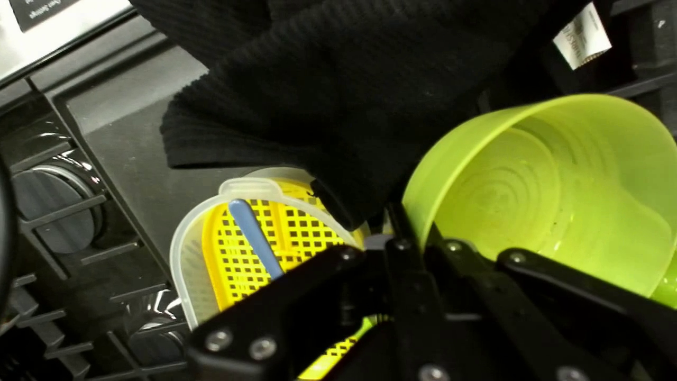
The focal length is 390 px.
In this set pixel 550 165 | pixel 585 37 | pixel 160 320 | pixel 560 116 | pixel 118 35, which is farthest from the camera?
pixel 160 320

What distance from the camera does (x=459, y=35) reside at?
0.661 ft

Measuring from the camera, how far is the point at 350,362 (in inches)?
3.24

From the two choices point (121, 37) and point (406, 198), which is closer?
point (406, 198)

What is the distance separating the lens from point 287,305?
0.096m

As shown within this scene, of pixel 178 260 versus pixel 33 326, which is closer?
pixel 178 260

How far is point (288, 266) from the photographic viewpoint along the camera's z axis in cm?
37.6

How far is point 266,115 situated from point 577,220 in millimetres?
181

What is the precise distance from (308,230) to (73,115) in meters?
0.249

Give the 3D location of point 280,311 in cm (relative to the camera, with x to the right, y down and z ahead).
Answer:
(-1.4, 2.9, 9.4)

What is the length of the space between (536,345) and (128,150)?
1.267ft

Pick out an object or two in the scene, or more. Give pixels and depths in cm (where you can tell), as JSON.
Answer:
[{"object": "bigger bowl", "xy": [669, 289]}, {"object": "small green bowl", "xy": [497, 196], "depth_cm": 20.4}]

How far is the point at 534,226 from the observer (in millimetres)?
207

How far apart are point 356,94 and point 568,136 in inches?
4.65

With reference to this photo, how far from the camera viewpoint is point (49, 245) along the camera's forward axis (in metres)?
0.450

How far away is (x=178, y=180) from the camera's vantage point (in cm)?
37.6

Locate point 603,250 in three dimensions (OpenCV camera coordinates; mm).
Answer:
(126, 28, 186)

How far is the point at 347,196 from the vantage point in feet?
0.844
